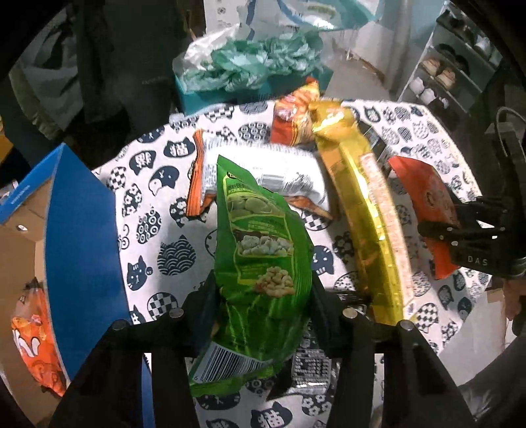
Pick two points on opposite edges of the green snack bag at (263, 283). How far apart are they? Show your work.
Actual size ≈ 4.9 cm
Edge pixels: (215, 277), (310, 289)
Size in pixels = √((310 - 215)² + (289 - 277)²) = 96 px
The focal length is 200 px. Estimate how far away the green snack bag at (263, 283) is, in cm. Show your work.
Depth = focal length · actual size / size in pixels = 200 · 4.9 / 96 = 10.2 cm
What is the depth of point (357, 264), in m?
0.19
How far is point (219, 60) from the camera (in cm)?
25.2
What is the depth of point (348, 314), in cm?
7.3
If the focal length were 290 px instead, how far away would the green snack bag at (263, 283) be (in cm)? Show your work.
Depth = focal length · actual size / size in pixels = 290 · 4.9 / 96 = 14.8 cm
